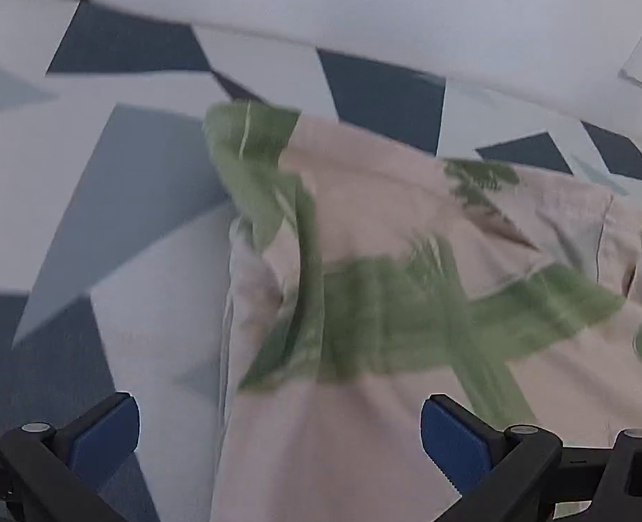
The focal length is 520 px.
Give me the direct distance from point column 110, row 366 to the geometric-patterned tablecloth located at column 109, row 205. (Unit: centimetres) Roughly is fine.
9
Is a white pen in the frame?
No.
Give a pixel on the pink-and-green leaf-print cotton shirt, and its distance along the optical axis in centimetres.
column 452, row 289, 24 cm
